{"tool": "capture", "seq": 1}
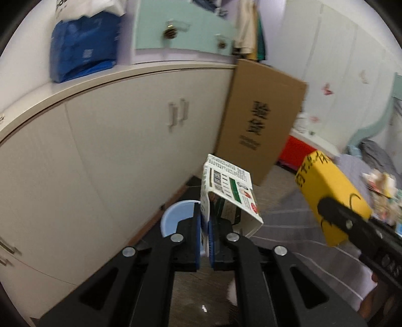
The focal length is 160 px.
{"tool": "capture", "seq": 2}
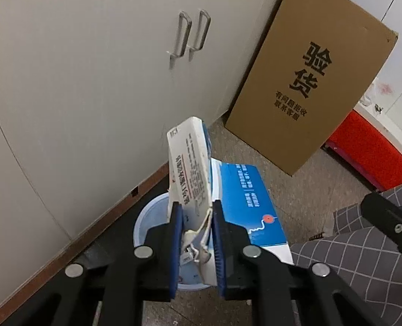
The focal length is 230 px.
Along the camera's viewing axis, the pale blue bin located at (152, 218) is 574 mm out.
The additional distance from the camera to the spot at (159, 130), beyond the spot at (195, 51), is 127 mm.
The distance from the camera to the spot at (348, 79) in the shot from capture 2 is 664 mm.
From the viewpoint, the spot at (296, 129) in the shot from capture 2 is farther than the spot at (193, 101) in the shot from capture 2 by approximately 238 mm.
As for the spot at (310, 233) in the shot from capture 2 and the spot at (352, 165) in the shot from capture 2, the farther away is the spot at (352, 165) in the shot from capture 2.
